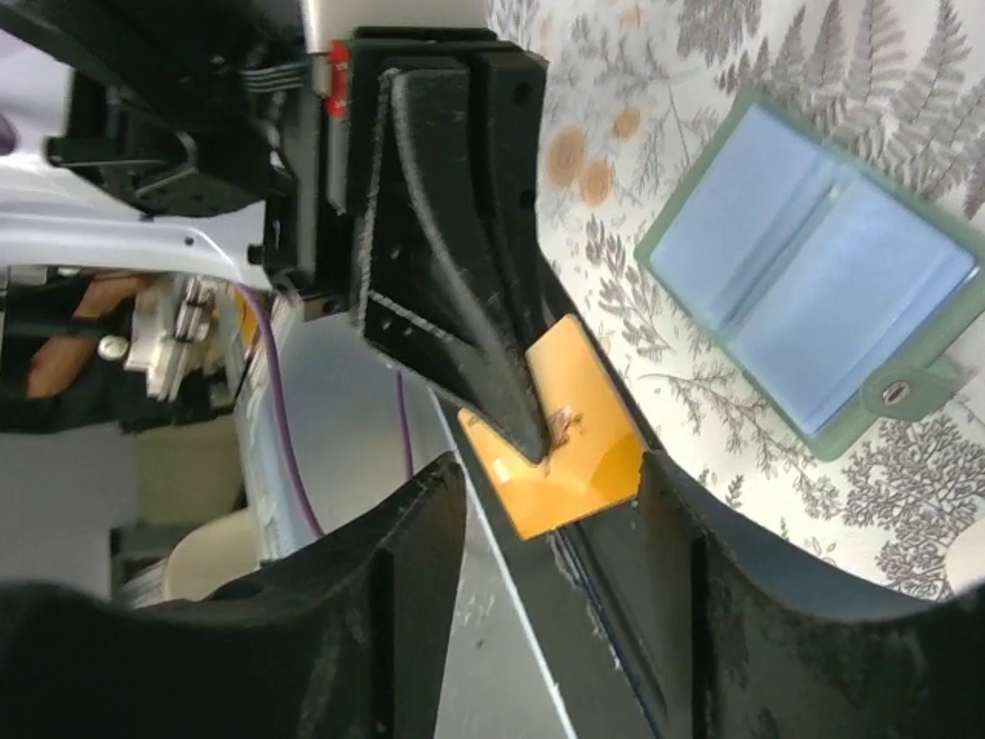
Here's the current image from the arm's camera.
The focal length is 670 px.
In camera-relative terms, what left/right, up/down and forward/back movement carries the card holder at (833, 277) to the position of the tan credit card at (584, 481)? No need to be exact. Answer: Left 4 inches, then down 3 inches, then back 3 inches
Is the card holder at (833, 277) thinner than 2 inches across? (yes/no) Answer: No
